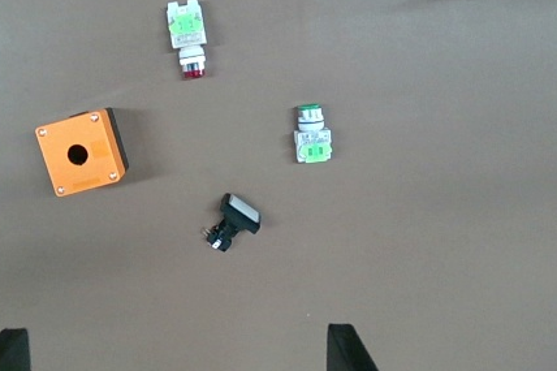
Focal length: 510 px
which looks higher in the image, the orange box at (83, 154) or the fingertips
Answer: the orange box at (83, 154)
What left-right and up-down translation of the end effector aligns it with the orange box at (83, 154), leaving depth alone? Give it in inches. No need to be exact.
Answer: left by 5 inches, up by 1 inch
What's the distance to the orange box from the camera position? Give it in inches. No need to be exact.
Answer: 21 inches
